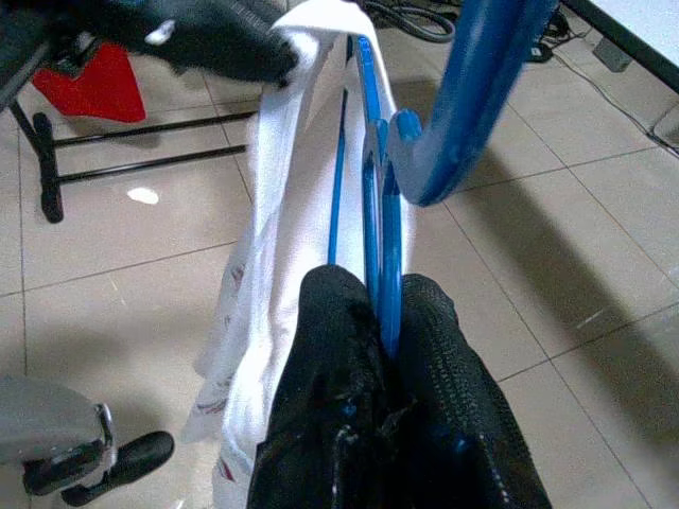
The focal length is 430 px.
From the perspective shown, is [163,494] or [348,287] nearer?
[348,287]

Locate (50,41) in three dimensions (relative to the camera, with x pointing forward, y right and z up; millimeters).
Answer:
(140, -96, 69)

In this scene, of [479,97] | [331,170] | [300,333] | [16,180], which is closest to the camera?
[479,97]

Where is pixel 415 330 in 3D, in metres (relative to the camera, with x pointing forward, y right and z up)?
(0.070, 0.012, -0.013)

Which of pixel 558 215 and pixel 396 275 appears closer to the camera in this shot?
pixel 396 275

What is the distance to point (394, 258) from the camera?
74mm

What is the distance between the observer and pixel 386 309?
7.2cm

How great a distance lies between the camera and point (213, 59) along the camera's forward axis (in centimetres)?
14.2

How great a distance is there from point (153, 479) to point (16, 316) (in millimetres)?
444

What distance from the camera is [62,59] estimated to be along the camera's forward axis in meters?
0.147

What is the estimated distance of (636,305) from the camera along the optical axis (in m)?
1.029

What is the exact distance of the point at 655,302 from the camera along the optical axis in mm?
1040

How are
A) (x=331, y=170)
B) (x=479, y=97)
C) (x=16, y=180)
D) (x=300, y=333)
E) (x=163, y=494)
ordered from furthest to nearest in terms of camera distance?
(x=16, y=180), (x=163, y=494), (x=331, y=170), (x=300, y=333), (x=479, y=97)

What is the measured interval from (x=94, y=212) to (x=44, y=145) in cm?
25.7

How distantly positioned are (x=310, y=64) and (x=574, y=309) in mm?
1041

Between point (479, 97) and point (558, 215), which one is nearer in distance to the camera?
point (479, 97)

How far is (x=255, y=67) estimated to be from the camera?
0.480 feet

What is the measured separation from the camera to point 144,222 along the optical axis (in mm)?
999

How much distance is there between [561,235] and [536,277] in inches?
6.58

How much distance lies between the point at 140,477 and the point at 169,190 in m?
0.643

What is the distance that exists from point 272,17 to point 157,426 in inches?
31.38

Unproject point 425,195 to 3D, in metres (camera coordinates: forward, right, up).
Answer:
(0.057, 0.011, 0.007)

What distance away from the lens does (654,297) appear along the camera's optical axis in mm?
1047
